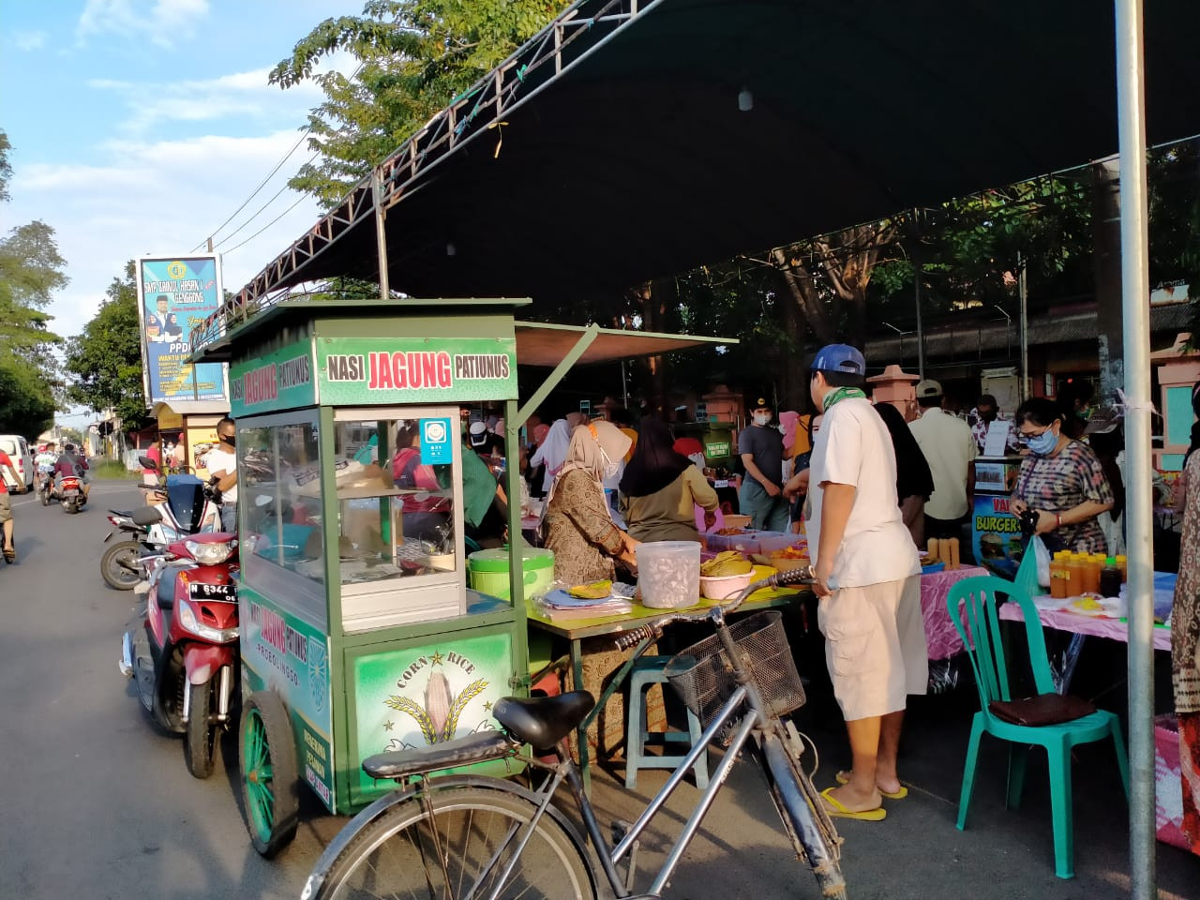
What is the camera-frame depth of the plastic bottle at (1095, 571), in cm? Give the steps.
Edge pixels: (1095, 554), (1088, 593)
Physical size across the line of sight ≈ 17.1 cm
Apparent size = √((1095 − 1088)² + (593 − 554)²) = 40 px
Focal length ≈ 910 px
Depth = focal length × physical size / apparent size = 910 × 17.1 / 40 = 389.0 cm
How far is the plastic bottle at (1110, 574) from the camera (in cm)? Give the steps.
Edge pixels: (1112, 557), (1112, 596)
Physical size across the line of sight ≈ 17.0 cm
Apparent size = 596 − 557 = 39 px
Depth = focal length × physical size / apparent size = 910 × 17.0 / 39 = 396.7 cm
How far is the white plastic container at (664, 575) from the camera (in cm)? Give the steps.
Edge pixels: (668, 541), (668, 609)
Physical size across the line of sight ≈ 29.8 cm
Apparent size = 609 − 541 = 68 px
Depth = focal length × physical size / apparent size = 910 × 29.8 / 68 = 398.8 cm
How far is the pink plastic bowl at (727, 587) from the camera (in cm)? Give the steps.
Edge pixels: (700, 580), (754, 574)
Physical size across the line of sight ≈ 25.0 cm
Apparent size = √((754 − 700)² + (580 − 574)²) = 54 px
Depth = focal length × physical size / apparent size = 910 × 25.0 / 54 = 421.3 cm
